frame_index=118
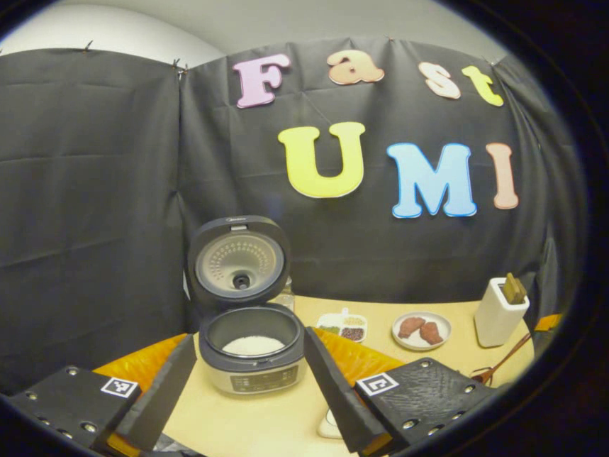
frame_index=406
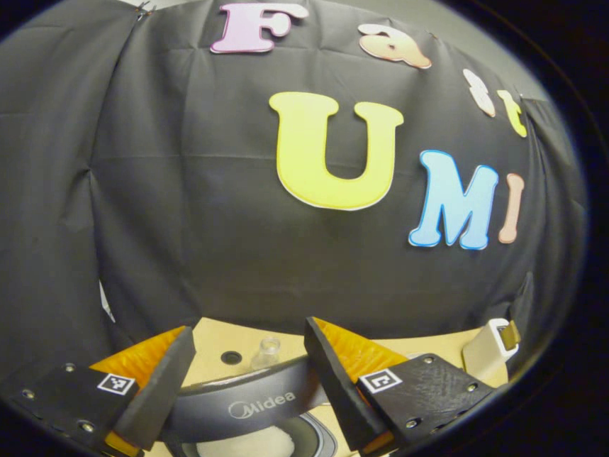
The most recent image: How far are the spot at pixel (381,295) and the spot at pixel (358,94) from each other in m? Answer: 0.656 m
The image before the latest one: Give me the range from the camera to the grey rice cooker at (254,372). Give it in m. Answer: 0.331 m
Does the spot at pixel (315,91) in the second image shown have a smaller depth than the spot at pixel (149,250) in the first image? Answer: yes
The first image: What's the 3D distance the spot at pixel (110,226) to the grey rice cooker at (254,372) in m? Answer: 0.802 m
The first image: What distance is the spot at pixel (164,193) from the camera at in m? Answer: 0.891 m
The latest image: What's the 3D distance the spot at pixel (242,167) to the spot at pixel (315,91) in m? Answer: 0.307 m
